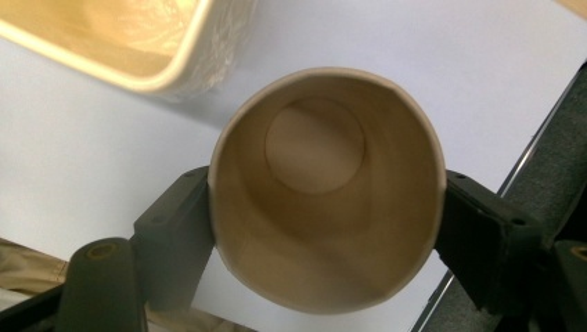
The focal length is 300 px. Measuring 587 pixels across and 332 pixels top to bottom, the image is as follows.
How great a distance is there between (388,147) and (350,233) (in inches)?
1.75

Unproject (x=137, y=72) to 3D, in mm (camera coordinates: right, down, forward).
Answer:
(-96, -58, 186)

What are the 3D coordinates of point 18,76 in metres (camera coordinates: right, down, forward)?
(-0.279, -0.090, 0.304)

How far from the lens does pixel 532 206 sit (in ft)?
3.977

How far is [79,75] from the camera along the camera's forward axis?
12.09 inches

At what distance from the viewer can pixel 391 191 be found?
129mm

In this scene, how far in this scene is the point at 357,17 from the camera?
30.9 cm

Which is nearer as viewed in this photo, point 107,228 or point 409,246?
point 409,246

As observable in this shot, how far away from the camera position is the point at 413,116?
0.082 m

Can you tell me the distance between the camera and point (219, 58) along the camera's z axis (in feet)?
0.795

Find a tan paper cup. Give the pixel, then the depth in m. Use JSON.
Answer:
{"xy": [326, 187], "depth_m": 0.178}

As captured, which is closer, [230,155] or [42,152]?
[230,155]

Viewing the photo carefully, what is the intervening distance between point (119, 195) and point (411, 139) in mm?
343

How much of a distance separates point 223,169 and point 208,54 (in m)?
0.136

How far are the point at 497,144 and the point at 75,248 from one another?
51.3cm

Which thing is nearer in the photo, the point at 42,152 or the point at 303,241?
the point at 303,241

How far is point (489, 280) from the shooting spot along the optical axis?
0.240ft

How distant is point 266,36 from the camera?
309mm
